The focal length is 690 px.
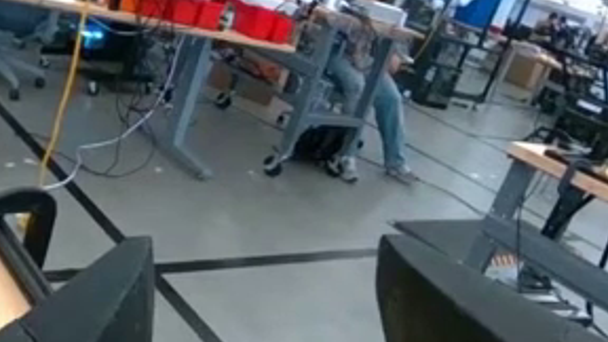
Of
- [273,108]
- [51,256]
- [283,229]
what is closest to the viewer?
[51,256]

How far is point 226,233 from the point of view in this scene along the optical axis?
2.86m

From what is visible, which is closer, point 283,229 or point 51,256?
point 51,256

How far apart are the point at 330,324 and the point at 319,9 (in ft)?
5.56

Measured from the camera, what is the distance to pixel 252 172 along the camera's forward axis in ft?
11.97

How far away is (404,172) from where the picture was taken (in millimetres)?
4569

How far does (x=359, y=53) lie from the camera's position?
3917 millimetres

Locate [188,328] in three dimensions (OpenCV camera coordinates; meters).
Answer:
(-0.366, 0.492, 2.128)

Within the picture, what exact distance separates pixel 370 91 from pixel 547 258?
1.63 meters

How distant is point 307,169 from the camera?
4.02 m

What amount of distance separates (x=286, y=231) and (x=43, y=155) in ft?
3.71

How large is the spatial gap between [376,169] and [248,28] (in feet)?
5.38

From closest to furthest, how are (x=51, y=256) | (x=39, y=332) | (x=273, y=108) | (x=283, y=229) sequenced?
1. (x=39, y=332)
2. (x=51, y=256)
3. (x=283, y=229)
4. (x=273, y=108)

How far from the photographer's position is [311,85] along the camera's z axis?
360.8cm

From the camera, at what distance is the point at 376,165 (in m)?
4.61

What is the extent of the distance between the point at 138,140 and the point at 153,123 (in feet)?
0.77

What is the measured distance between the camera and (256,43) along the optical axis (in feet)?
10.59

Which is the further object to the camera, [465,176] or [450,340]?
[465,176]

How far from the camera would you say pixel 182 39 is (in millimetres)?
3414

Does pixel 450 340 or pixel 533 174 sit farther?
pixel 533 174

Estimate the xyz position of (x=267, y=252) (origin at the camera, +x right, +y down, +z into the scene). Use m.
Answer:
(-0.163, 0.332, 2.826)

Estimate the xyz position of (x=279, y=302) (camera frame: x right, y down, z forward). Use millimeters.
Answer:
(-98, 473, 2490)

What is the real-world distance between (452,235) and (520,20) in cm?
218.5
